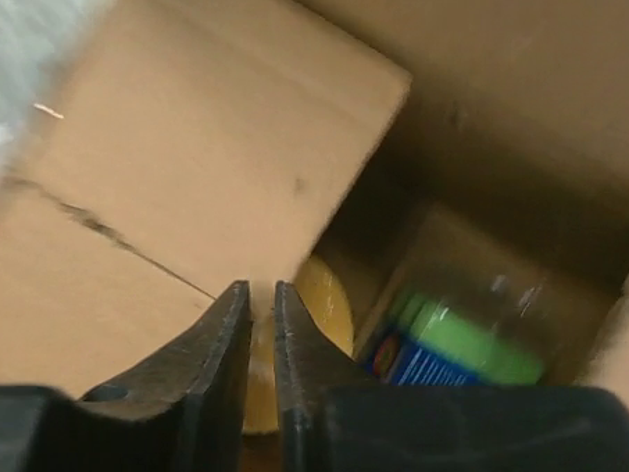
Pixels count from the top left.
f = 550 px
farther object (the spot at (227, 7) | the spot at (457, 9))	the spot at (227, 7)
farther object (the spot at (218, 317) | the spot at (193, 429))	the spot at (218, 317)
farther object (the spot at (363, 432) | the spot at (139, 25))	the spot at (139, 25)
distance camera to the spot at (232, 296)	134 millimetres
